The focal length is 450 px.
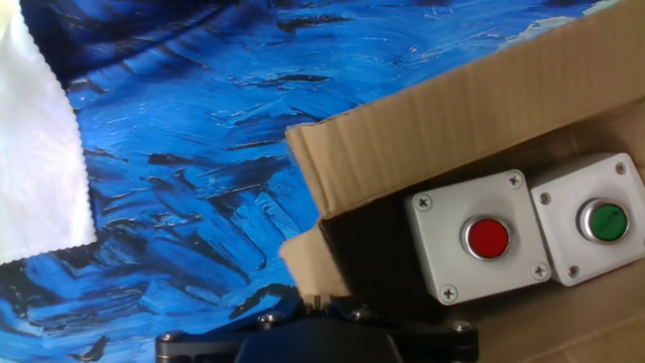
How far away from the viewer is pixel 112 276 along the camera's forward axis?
1.291ft

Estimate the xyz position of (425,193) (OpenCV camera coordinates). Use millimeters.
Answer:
(66, 10, 299)

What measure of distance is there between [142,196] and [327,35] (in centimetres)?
21.1

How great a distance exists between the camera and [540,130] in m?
0.240

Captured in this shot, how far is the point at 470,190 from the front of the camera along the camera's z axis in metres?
0.295

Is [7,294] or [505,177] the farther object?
[7,294]

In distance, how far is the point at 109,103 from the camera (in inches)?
15.65

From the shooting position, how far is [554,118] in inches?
9.38

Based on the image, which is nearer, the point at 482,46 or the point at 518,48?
the point at 518,48

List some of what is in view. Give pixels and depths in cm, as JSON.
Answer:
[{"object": "white cloth", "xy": [36, 151], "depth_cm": 39.9}, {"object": "green button", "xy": [608, 222], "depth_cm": 28.9}, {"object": "red button", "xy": [487, 239], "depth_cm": 28.2}]

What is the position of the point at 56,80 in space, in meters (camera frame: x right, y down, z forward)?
(-0.228, -0.083, 0.389)

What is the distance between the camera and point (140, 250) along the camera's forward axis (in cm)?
39.4

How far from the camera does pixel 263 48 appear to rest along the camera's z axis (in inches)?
15.57

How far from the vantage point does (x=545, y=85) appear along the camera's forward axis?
0.743 feet

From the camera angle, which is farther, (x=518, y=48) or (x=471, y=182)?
(x=471, y=182)

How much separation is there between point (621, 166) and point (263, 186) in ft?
0.866

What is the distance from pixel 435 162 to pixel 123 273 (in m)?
0.293

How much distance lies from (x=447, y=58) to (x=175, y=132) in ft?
0.792
